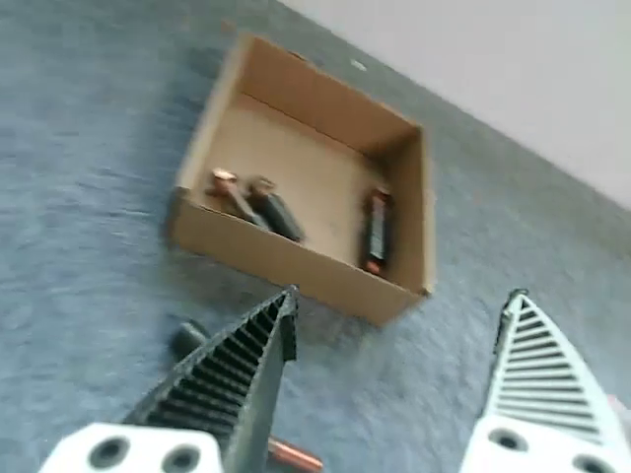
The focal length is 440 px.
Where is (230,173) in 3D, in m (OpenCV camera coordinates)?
(-0.053, -0.038, 0.273)

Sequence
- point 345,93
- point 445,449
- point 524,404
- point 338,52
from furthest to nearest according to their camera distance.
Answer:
point 338,52
point 345,93
point 445,449
point 524,404

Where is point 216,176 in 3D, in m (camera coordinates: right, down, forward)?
(-0.061, -0.036, 0.270)

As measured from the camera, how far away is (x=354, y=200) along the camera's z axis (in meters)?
0.337

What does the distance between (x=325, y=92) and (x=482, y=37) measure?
20.8cm

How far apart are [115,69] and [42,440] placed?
230 mm

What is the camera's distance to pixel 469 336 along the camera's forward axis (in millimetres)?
323

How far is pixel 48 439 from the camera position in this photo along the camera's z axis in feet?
0.605

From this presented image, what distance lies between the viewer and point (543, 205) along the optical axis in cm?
46.7

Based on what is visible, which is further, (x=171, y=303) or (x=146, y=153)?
(x=146, y=153)

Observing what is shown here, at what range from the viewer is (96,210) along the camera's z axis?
24.4 cm

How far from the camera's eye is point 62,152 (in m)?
0.253

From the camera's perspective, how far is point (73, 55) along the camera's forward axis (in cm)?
29.1

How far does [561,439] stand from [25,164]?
267 millimetres

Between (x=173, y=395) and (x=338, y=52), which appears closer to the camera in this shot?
(x=173, y=395)

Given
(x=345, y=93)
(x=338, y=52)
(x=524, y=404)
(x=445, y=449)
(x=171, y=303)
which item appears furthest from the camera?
(x=338, y=52)

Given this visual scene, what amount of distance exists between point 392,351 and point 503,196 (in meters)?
0.234

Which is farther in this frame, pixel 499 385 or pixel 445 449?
pixel 445 449

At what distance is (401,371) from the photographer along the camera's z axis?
281 mm

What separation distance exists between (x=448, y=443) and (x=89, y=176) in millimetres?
262

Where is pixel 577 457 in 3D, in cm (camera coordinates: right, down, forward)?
(4.1, 3.5, 7.0)

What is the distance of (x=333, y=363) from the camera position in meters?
0.262

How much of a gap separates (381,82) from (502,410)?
1.348 ft
